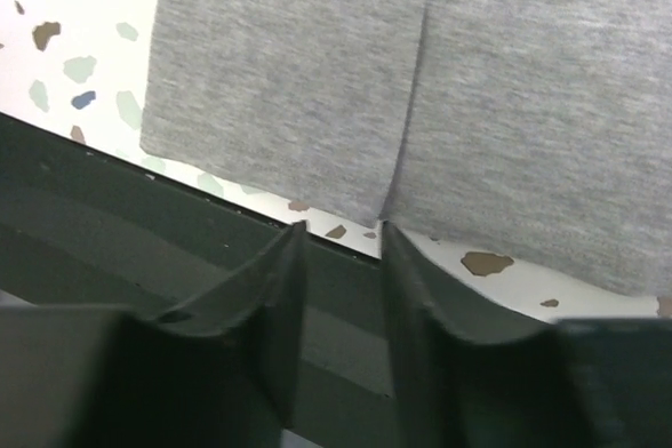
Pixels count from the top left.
> How far is the grey cloth at (290, 5) beyond where the jaws currently end, along the gripper axis, in mm?
Looks like 77 mm.
> Gripper needs to go left or right to reach the grey cloth at (290, 5)?
Left, judging by the image.
